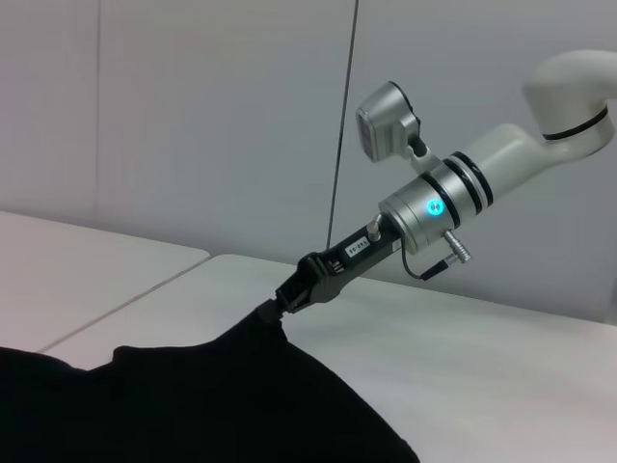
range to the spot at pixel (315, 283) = 51.7 cm
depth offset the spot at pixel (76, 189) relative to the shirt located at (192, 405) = 49.4 cm
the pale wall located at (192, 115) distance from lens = 85.8 cm
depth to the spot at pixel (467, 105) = 76.3 cm
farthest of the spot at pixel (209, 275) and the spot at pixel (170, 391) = The spot at pixel (209, 275)
